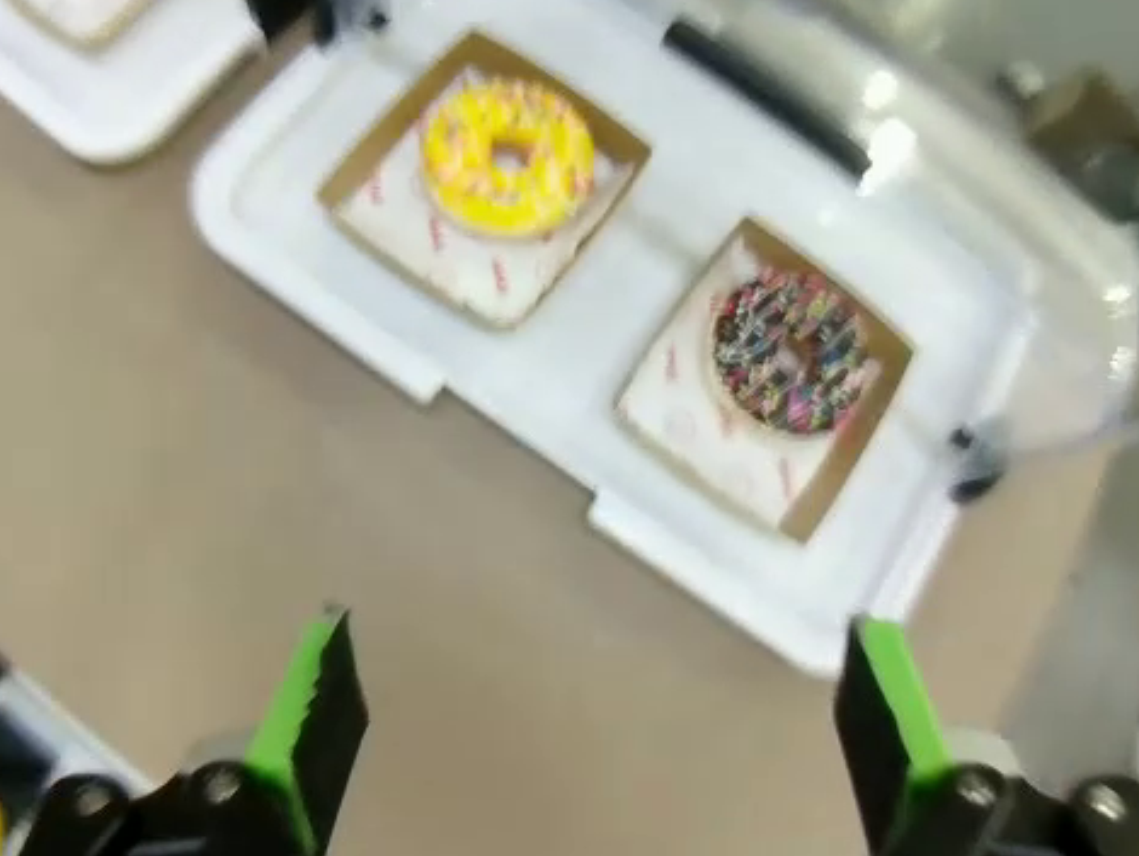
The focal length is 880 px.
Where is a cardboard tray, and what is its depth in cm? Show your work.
Location: (885, 345)
Endpoints: (668, 313), (863, 449)
Apparent size = sqrt((863 - 668)^2 + (449 - 313)^2) = 238 px
Real size: about 13.4 cm
Distance = focal length * real size / apparent size = 880 * 13.4 / 238 = 49.5 cm
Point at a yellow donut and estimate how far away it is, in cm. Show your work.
Location: (502, 146)
Endpoints: (425, 157), (592, 157)
Apparent size = 592 - 425 = 167 px
Real size: about 9.1 cm
Distance = focal length * real size / apparent size = 880 * 9.1 / 167 = 48.0 cm
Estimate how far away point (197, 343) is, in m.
0.451
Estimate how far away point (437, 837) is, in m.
0.420
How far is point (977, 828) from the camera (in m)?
0.082
